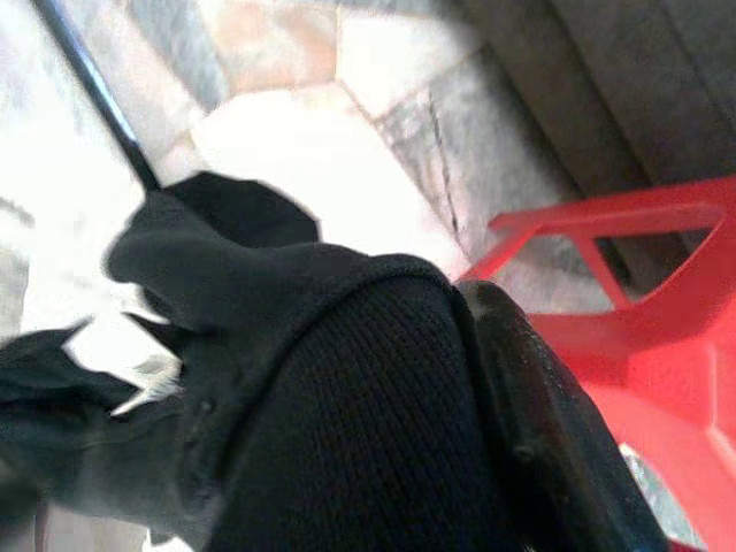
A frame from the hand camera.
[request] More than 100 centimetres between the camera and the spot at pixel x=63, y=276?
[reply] No.
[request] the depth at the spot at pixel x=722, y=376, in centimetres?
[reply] 28.9 centimetres from the camera.
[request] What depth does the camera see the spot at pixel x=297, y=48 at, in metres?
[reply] That's 0.691 metres.
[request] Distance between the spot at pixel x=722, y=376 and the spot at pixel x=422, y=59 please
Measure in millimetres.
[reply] It comes to 646 millimetres.
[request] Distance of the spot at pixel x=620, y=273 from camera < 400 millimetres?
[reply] No.
